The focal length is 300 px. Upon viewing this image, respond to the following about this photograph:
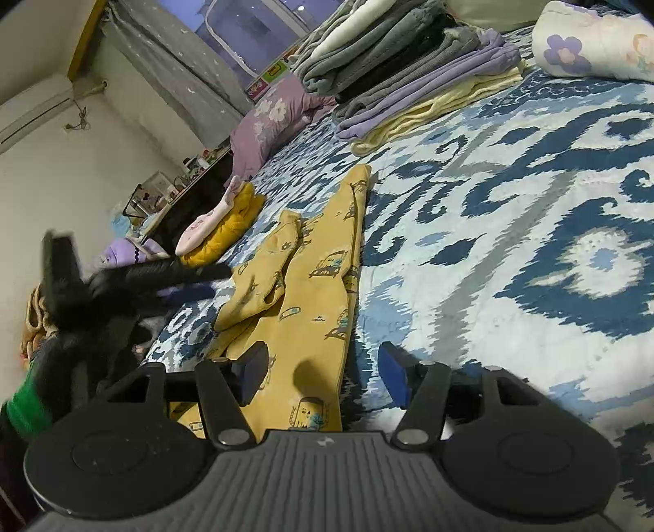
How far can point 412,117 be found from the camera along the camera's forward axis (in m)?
0.343

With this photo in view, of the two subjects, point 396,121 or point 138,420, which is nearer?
point 138,420

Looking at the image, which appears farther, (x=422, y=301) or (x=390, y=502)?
(x=422, y=301)

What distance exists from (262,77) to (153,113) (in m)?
0.931

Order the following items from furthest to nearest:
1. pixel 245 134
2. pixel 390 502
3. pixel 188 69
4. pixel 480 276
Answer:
pixel 188 69 → pixel 245 134 → pixel 480 276 → pixel 390 502

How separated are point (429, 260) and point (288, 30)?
5.823 ft

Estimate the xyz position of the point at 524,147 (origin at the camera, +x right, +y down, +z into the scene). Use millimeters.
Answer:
(150, -97, 177)

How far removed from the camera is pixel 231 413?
65 mm

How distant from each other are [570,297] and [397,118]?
1.107 feet

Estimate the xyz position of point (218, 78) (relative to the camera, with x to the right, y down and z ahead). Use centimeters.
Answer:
(-64.1, -120.5, 148.7)

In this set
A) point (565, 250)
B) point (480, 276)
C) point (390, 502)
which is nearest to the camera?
point (390, 502)

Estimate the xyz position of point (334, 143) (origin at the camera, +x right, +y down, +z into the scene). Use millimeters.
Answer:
(22, -282, 604)

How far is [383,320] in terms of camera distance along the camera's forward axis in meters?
0.171

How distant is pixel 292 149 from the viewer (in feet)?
3.391

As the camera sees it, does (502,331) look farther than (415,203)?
No

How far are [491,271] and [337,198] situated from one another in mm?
200

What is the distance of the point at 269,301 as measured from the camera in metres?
0.256

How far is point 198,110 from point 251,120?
2.339 ft

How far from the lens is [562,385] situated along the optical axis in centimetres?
7.9

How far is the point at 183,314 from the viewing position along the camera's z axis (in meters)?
0.463

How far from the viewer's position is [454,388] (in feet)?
0.268

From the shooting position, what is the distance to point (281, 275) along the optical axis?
27.5 centimetres

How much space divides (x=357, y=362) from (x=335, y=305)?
46 mm
